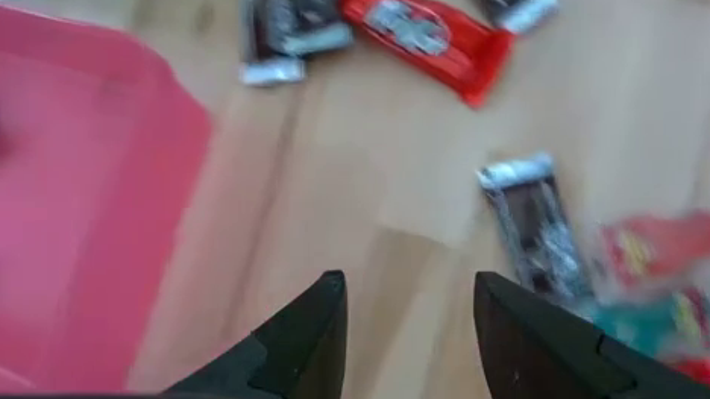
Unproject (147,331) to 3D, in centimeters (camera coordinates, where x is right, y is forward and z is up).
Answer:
(-10.6, 25.2, -6.8)

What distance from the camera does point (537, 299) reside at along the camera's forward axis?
0.290 feet

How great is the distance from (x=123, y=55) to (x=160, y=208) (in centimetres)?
7.2

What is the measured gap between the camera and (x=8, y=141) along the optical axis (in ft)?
0.956

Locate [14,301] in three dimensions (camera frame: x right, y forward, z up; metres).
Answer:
(-0.188, 0.272, -0.056)

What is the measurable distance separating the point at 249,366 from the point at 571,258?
7.00 inches

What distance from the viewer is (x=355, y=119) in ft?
0.811

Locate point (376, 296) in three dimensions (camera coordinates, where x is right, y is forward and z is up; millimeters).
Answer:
(10, 230, -45)

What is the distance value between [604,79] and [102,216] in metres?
0.226

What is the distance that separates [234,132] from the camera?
26.1 centimetres

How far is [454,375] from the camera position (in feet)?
0.708

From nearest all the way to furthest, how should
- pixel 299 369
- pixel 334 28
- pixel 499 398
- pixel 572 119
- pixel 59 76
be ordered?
pixel 299 369 < pixel 499 398 < pixel 572 119 < pixel 334 28 < pixel 59 76

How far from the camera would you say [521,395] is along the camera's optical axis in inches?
3.16

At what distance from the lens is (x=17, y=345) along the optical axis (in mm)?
267

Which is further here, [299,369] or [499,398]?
[499,398]

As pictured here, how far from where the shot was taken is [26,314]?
269 millimetres

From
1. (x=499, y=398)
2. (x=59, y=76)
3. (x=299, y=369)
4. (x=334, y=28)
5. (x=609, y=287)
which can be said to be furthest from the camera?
(x=59, y=76)

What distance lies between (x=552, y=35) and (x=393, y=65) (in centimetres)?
7.7

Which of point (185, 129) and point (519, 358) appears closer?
point (519, 358)

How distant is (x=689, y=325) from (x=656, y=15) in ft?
0.458

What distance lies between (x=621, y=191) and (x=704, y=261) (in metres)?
0.043

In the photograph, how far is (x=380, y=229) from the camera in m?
0.235

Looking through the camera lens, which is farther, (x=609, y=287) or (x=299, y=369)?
(x=609, y=287)
